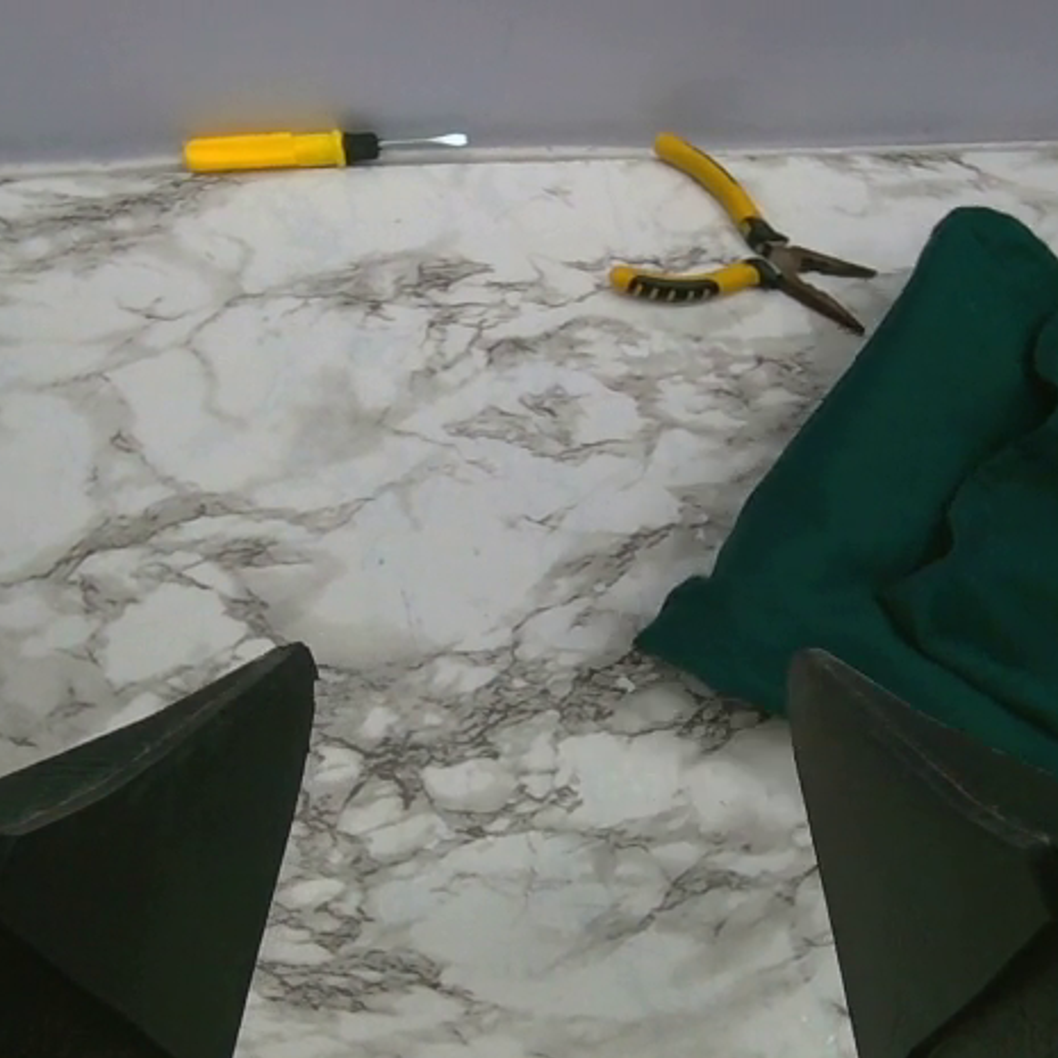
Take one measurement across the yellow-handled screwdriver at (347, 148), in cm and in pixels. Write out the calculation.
Real span: about 14.7 cm
Edges: (185, 154), (464, 144)
Apparent span = sqrt((464 - 185)^2 + (154 - 144)^2) = 279 px
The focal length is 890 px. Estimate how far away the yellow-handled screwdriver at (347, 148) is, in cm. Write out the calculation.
Depth = focal length * real span / apparent span = 890 * 14.7 / 279 = 46.9 cm
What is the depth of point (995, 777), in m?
0.09
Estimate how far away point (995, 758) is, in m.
0.10
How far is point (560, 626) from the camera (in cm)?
41.5
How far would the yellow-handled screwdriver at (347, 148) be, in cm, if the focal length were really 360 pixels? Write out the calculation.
Depth = focal length * real span / apparent span = 360 * 14.7 / 279 = 19.0 cm
